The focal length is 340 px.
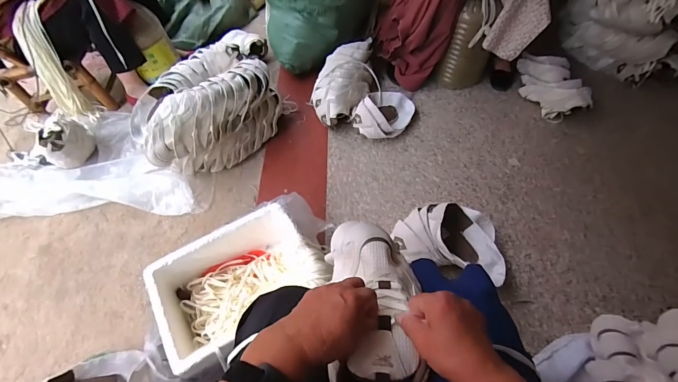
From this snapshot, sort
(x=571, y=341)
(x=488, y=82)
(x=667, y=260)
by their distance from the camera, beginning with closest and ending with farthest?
(x=571, y=341), (x=667, y=260), (x=488, y=82)

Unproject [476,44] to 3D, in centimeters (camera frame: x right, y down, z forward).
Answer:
(48.8, -51.8, 118.7)

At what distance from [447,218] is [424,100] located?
0.593 m

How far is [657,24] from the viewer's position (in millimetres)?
1181

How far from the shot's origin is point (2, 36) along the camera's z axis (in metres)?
1.123

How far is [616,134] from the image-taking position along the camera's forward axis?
48.30 inches

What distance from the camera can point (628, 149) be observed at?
1.195m

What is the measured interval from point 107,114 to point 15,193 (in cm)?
41.5

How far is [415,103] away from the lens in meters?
1.298

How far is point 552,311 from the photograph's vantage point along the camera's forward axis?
83.7cm

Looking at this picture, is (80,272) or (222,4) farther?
(222,4)

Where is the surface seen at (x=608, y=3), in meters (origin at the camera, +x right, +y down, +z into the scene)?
(0.979, -0.680, 1.220)

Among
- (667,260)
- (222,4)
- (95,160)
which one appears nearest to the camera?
(667,260)

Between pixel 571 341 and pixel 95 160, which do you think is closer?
pixel 571 341

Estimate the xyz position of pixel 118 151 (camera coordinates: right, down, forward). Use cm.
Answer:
(-81.6, -14.8, 124.3)

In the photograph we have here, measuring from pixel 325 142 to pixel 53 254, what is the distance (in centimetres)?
91.9

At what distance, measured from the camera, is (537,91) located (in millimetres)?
1259

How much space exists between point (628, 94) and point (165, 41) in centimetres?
184.6

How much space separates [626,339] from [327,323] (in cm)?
73.7

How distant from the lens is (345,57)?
1247 mm

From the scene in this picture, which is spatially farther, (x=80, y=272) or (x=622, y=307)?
(x=80, y=272)

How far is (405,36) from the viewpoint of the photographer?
4.002ft

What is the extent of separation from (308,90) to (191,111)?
49.7cm
